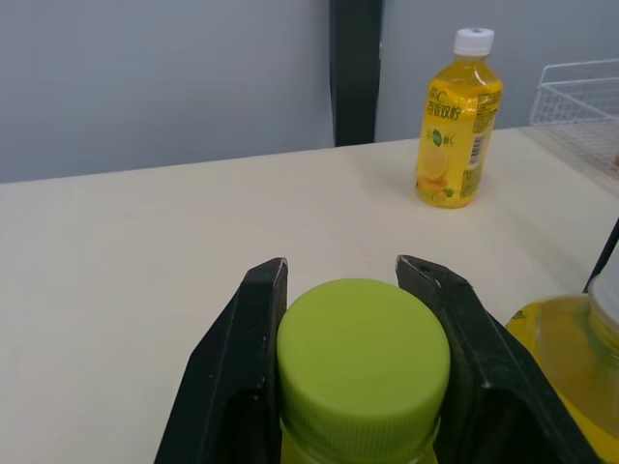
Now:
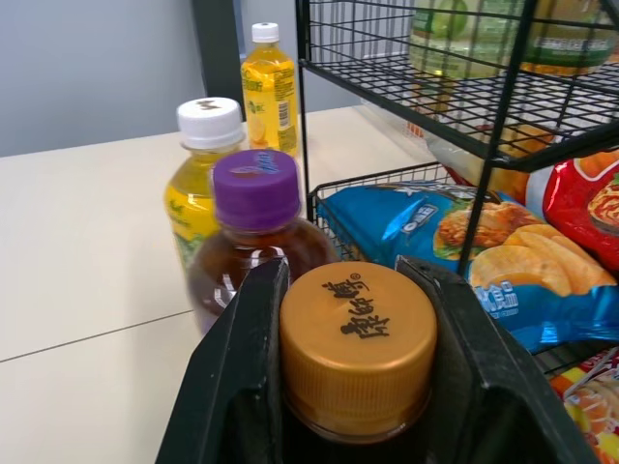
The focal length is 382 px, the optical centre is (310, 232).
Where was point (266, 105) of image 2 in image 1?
[457, 137]
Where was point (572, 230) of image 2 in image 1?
out of view
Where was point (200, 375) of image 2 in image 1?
on the gripper
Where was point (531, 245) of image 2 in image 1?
out of view
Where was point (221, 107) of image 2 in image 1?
out of view
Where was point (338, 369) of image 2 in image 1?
moved
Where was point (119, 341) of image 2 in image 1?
out of view
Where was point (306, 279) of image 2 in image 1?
on the gripper
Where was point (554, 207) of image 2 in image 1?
out of view
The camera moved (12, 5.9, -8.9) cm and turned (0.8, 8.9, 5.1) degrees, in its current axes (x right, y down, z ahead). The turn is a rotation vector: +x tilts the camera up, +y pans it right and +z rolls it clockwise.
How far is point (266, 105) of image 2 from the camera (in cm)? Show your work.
Match in image 1: (457, 137)
Lens distortion: small
Without the rotation = (457, 137) rotated by (-0.8, -8.9, -5.1) degrees = (384, 137)
Shift in x = 384 - 266 = 118 px
Pixels from centre = 384 - 310 = 74 px
Depth = (focal length * move right - pixels from centre * move ahead) / shift = (382 * 12 - 74 * (-8.9)) / 118 = (4584 - (-658.6)) / 118 = 5242.6 / 118 = 44.4 cm
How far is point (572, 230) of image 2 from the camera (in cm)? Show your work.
Match in image 1: out of view, so can't triangulate
Depth ≈ 22.4 cm
